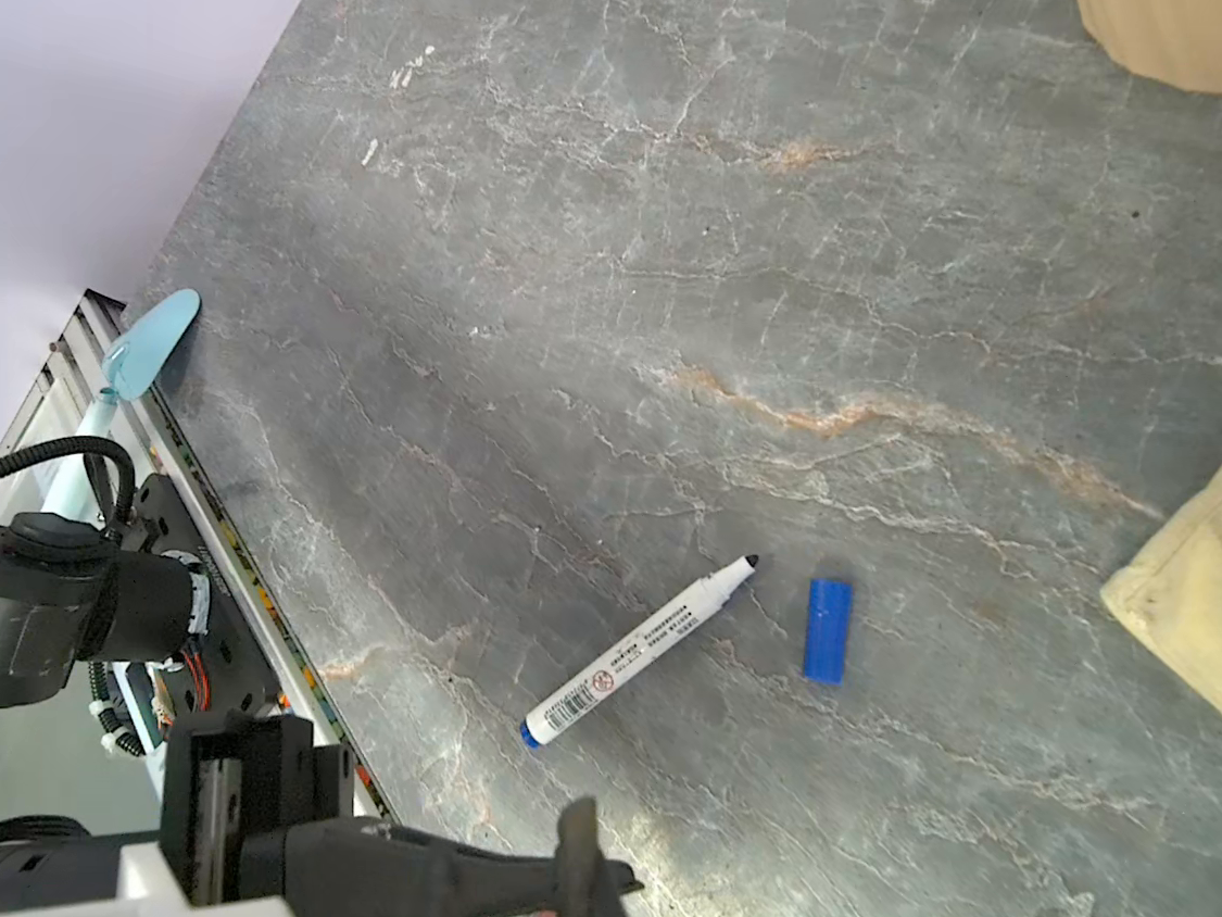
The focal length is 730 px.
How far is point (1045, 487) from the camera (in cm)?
24.6
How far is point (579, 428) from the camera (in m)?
0.35
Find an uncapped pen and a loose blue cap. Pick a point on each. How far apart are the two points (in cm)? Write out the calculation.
Uncapped pen: pixel (637, 649), depth ≈ 29.8 cm
Loose blue cap: pixel (829, 630), depth ≈ 26.3 cm
Gap in the image plane ≈ 6.4 cm
Depth gap = 29.8 - 26.3 = 3.5 cm
Total distance = √(gap in the image plane² + depth gap²) = √(6.4² + 3.5²) = 7.3 cm
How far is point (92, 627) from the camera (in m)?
0.39
